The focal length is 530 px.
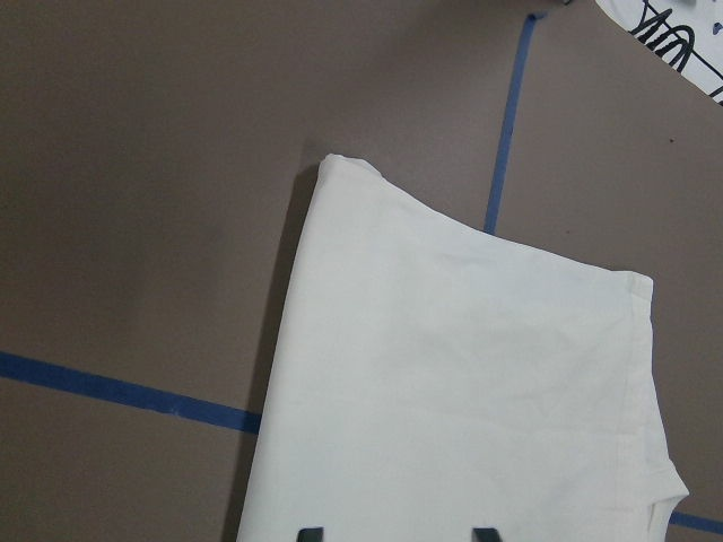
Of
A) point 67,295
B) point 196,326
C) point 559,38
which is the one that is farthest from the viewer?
point 559,38

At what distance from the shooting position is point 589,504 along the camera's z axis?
357mm

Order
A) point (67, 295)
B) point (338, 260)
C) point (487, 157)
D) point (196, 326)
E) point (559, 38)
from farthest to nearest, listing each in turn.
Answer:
point (559, 38) > point (487, 157) > point (338, 260) > point (196, 326) > point (67, 295)

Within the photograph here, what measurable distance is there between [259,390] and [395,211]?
0.445 feet

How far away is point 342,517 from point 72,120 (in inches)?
9.52

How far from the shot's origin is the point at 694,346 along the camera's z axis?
0.454 metres

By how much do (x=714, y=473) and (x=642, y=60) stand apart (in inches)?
14.55

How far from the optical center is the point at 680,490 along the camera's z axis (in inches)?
15.73

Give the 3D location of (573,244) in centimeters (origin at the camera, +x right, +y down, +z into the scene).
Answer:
(16.1, -2.3, 40.0)

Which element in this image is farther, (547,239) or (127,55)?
(547,239)

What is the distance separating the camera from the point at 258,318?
0.277 meters

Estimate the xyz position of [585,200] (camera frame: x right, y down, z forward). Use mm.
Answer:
(176, -58, 414)

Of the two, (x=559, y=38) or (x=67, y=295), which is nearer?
(x=67, y=295)

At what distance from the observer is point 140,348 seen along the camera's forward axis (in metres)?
0.248

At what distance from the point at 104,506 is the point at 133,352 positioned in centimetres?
6.8

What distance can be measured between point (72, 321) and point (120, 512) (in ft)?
0.289

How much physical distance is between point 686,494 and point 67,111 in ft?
1.601

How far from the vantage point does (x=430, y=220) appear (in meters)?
0.340

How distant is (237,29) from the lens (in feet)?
0.968

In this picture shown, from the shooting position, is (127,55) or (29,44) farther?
(127,55)

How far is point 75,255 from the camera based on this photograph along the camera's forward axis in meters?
0.241

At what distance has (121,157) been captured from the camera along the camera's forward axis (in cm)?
25.7

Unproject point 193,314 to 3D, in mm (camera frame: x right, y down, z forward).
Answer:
(-84, 20, 262)
